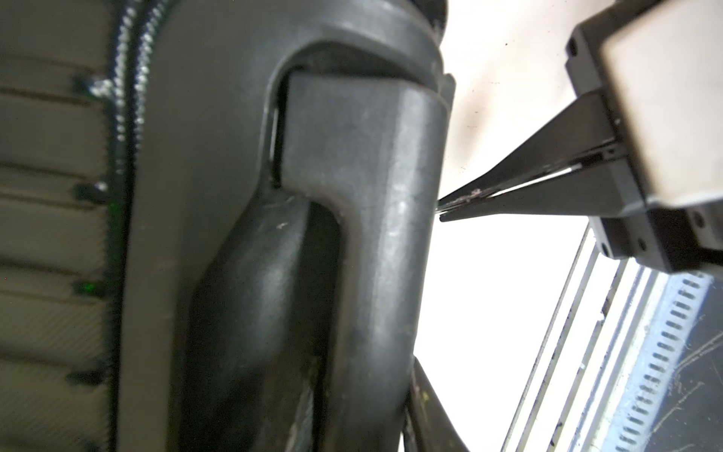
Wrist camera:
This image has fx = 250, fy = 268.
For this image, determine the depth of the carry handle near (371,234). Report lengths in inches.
2.6
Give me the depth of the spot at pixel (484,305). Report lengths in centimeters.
26.2
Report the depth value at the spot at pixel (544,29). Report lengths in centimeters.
24.8
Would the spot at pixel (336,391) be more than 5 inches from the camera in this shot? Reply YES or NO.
NO
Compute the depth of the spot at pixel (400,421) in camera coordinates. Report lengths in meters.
0.072
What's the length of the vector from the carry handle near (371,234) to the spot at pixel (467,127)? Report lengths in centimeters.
23.6
